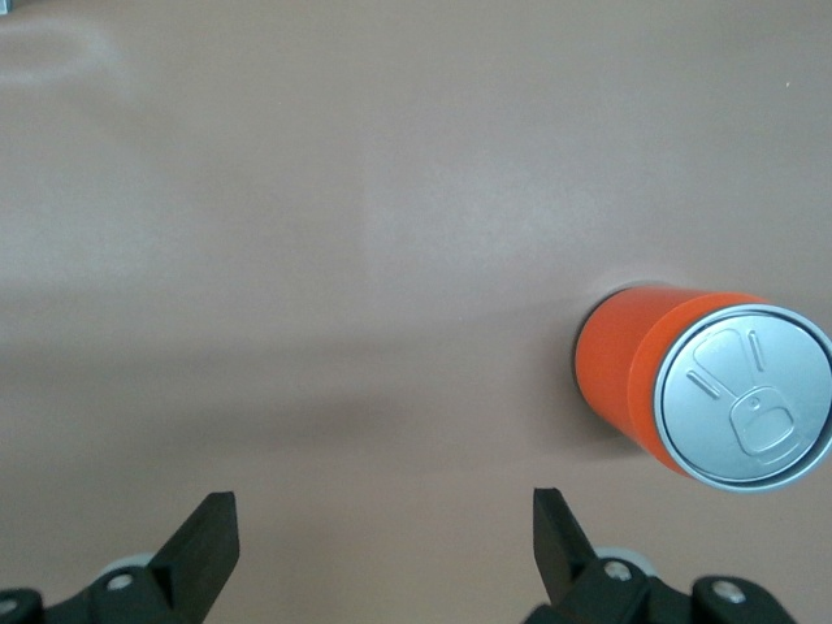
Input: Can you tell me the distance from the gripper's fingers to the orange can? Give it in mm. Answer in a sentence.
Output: The orange can is 374 mm away.
